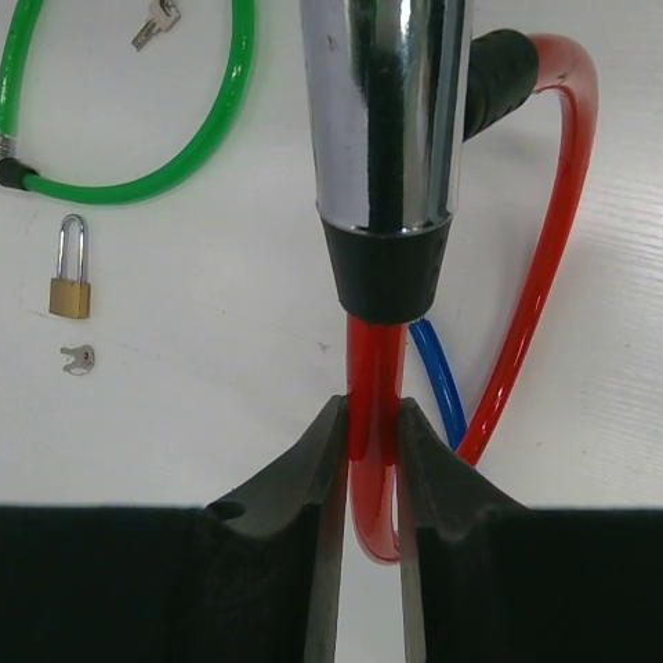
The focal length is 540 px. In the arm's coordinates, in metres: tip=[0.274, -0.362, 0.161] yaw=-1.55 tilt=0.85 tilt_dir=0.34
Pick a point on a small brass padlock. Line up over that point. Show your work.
Small brass padlock: pixel (69, 296)
Where the gripper would land: (471, 352)
Error right in the image: about -0.285 m
Error up in the image: about 0.031 m
Image right, in the arm's axes = (cos(yaw), sin(yaw)) = (cos(-1.55), sin(-1.55)) = (0.021, -1.000)
Image up, in the arm's axes = (-sin(yaw), cos(yaw)) = (1.000, 0.021)
Move = error right * image right + error up * image up = -0.285 * (0.021, -1.000) + 0.031 * (1.000, 0.021) = (0.025, 0.286) m
Target = tip + move = (0.274, -0.362) + (0.025, 0.286) = (0.299, -0.076) m
Distance to move = sqrt(0.025^2 + 0.286^2) = 0.287 m
Already lined up (within 0.02 m)? 0.287 >= 0.02, so no
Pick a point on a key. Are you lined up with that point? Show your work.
Key: pixel (165, 24)
Where the gripper would land: (471, 352)
Error right in the image: about -0.191 m
Error up in the image: about 0.199 m
Image right, in the arm's axes = (cos(yaw), sin(yaw)) = (cos(-1.55), sin(-1.55)) = (0.021, -1.000)
Image up, in the arm's axes = (-sin(yaw), cos(yaw)) = (1.000, 0.021)
Move = error right * image right + error up * image up = -0.191 * (0.021, -1.000) + 0.199 * (1.000, 0.021) = (0.195, 0.195) m
Target = tip + move = (0.274, -0.362) + (0.195, 0.195) = (0.469, -0.167) m
Distance to move = sqrt(0.195^2 + 0.195^2) = 0.276 m
Lined up (within 0.02 m)? 0.276 >= 0.02, so no
